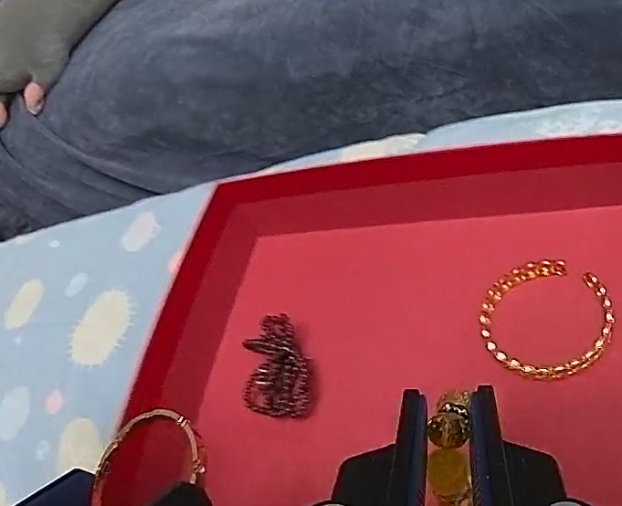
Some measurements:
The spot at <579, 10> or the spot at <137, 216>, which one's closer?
the spot at <137, 216>
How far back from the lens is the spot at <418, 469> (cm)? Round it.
around 9 cm
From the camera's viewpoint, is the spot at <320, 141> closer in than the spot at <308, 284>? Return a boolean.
false
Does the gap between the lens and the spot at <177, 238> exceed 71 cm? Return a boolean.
false
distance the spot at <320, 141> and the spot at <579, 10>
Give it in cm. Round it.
around 41 cm
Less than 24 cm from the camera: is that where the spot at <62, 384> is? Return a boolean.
false
